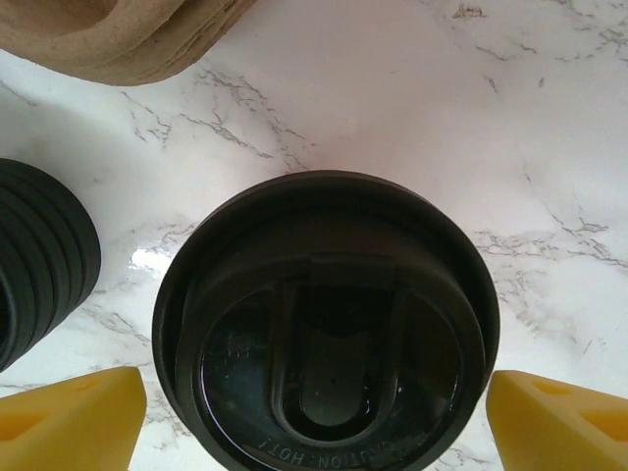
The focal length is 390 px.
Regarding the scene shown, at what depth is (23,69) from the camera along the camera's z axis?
0.174 m

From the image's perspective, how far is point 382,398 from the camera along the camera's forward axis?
87 mm

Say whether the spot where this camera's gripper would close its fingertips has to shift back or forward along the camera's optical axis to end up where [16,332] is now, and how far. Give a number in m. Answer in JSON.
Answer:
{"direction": "forward", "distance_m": 0.053}

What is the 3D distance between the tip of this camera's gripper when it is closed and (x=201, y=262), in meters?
0.042

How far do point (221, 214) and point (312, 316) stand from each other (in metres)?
0.035

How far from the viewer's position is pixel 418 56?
0.179 metres

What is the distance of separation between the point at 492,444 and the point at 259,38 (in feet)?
0.912

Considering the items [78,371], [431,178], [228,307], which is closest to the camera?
[228,307]

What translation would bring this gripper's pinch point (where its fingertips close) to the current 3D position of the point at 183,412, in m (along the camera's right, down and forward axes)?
(-0.032, 0.006, 0.000)

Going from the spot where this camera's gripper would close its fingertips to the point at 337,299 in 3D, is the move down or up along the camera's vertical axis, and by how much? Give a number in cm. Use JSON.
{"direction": "up", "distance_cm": 2.4}

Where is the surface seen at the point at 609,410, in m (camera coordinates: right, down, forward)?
(0.054, 0.031, 0.070)

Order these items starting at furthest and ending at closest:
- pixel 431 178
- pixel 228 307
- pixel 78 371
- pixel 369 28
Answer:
pixel 78 371, pixel 431 178, pixel 369 28, pixel 228 307

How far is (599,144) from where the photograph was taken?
195 millimetres

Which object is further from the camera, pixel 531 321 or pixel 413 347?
pixel 531 321

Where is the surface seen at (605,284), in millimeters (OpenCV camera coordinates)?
(167, 26, 219)

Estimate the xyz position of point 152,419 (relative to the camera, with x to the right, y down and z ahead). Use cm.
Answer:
(-9.9, 11.1, 23.5)

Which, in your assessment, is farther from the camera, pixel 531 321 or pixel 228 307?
pixel 531 321

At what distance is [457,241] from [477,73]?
124mm

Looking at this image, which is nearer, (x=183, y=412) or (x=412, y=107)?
(x=183, y=412)

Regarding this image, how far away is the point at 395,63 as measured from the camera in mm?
180

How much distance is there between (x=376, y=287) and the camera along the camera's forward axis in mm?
77

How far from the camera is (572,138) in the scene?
193 mm

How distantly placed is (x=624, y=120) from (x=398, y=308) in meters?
0.192

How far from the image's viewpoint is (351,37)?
0.576ft

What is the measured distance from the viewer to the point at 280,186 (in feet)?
0.300

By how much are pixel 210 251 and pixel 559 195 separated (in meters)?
0.189

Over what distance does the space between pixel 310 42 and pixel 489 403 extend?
16.0 cm
